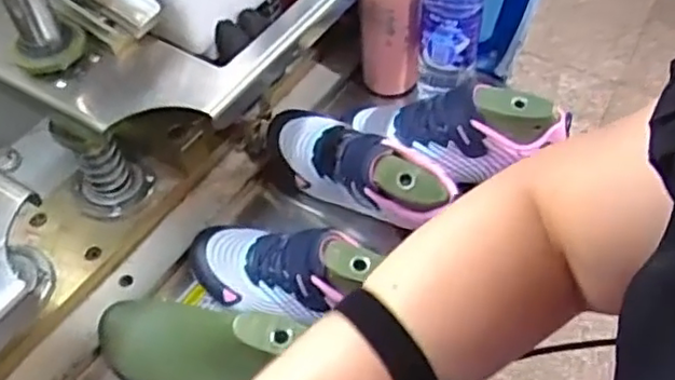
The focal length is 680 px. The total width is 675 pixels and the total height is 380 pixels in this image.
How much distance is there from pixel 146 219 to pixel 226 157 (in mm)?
118

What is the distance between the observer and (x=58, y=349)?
0.606 metres

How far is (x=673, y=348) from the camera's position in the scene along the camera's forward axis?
0.233m

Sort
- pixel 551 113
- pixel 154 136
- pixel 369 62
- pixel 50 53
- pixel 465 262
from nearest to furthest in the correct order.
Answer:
pixel 465 262 < pixel 50 53 < pixel 551 113 < pixel 154 136 < pixel 369 62

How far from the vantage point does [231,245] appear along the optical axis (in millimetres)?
627

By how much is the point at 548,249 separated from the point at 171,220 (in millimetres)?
444

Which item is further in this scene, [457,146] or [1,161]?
[1,161]

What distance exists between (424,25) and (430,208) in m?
0.208

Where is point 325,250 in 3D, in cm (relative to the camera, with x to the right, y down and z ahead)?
(-0.9, 4.9, 55.3)

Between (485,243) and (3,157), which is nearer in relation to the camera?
(485,243)

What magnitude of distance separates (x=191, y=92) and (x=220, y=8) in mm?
100

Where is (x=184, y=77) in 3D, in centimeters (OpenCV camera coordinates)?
(-11.7, -8.8, 54.5)

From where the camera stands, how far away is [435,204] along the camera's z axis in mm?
604

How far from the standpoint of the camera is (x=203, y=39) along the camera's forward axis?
0.592 m

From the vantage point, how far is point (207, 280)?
2.033 feet

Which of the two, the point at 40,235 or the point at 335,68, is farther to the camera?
the point at 335,68

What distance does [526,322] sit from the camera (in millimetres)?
357

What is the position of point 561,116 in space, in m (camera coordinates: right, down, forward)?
(0.213, -0.070, 0.634)

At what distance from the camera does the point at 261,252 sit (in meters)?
0.611

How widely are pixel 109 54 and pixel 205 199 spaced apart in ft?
0.646

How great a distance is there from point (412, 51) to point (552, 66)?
4.705ft

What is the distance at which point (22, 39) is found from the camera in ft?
1.744

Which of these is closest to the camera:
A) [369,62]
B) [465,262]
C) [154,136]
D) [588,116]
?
[465,262]
